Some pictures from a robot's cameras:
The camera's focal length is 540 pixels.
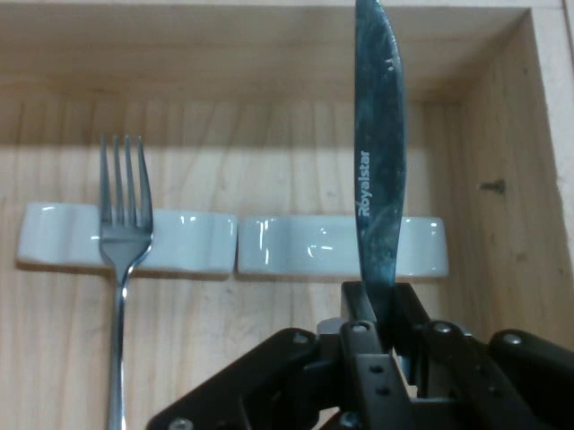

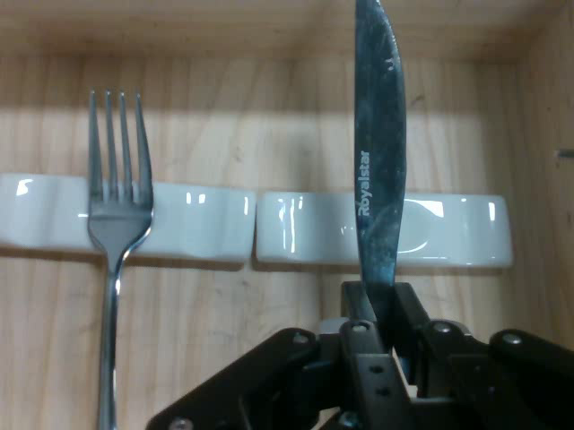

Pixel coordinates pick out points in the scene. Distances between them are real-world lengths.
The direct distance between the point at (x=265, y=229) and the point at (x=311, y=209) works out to 2.3 centimetres.
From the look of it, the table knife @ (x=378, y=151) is 17.5 centimetres from the camera.
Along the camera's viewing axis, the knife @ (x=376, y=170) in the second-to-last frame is 17.4 centimetres out.
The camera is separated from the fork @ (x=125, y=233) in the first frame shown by 29.0 centimetres.
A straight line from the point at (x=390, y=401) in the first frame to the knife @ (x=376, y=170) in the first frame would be 8.8 centimetres long.
